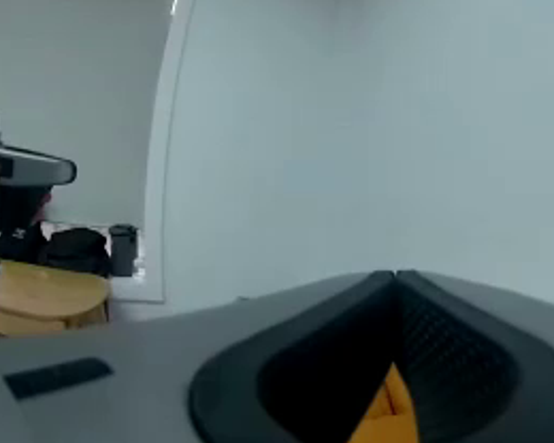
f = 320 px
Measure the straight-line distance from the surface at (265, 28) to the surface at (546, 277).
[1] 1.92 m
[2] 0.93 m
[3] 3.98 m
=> [1] 1.92 m
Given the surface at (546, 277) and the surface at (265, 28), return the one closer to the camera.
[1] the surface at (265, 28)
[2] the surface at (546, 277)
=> [2] the surface at (546, 277)
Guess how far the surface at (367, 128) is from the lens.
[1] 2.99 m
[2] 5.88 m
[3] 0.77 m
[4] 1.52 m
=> [4] 1.52 m
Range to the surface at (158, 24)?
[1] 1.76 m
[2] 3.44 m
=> [1] 1.76 m
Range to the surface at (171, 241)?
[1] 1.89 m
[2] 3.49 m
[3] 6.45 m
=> [1] 1.89 m
